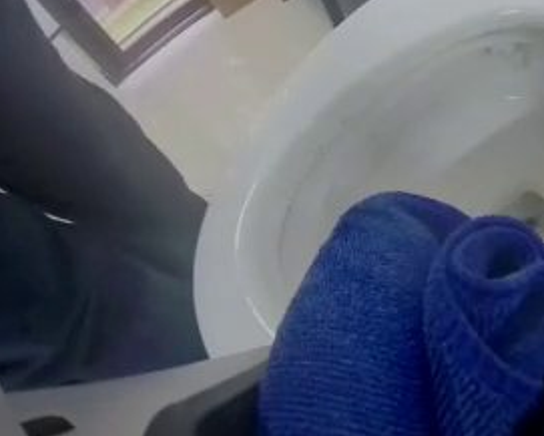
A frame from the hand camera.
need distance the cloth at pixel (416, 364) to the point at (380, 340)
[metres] Approximately 0.011 m.
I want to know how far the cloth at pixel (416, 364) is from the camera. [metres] I'd estimate 0.065 m.
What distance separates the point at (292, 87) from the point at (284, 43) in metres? I'd say 1.286 m.
